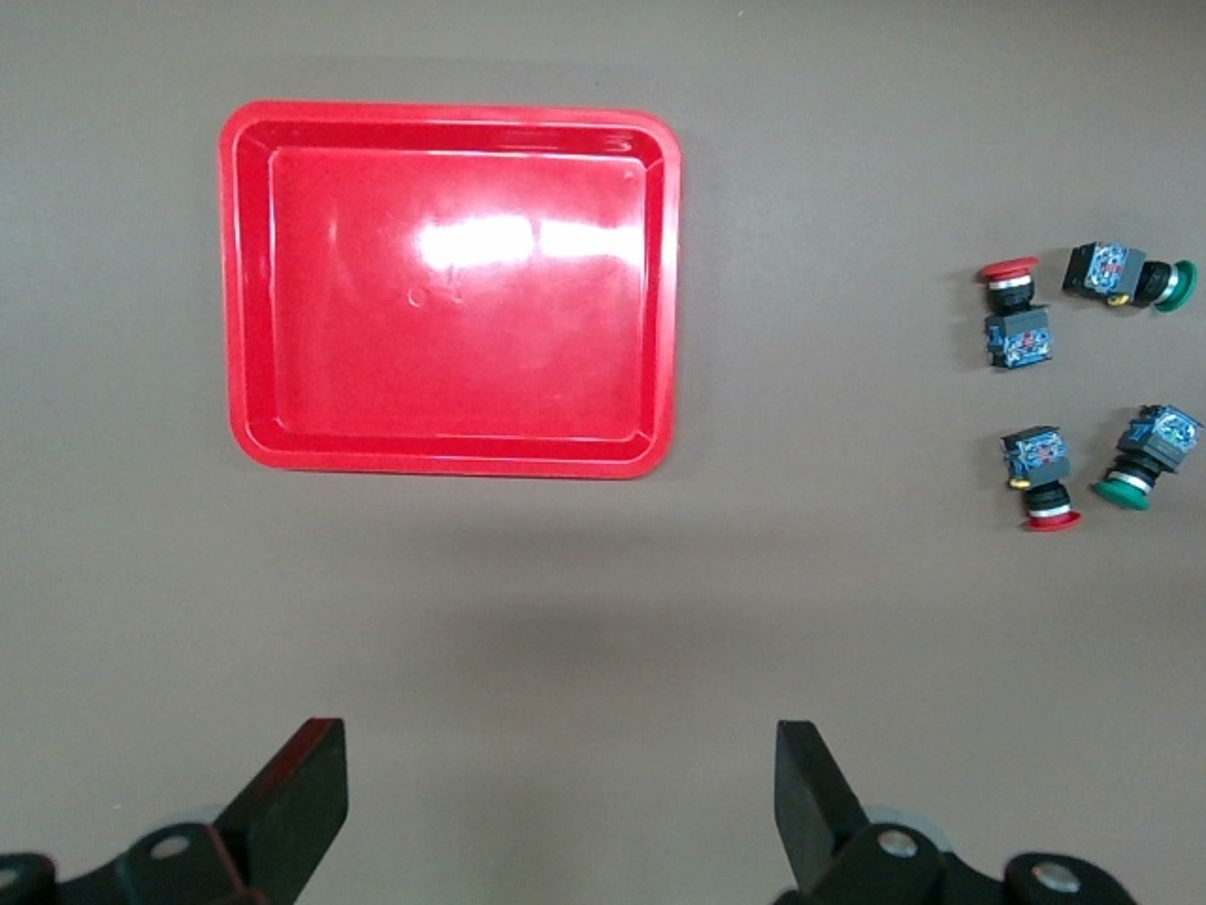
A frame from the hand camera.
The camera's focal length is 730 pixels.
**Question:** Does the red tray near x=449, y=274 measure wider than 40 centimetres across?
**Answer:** No.

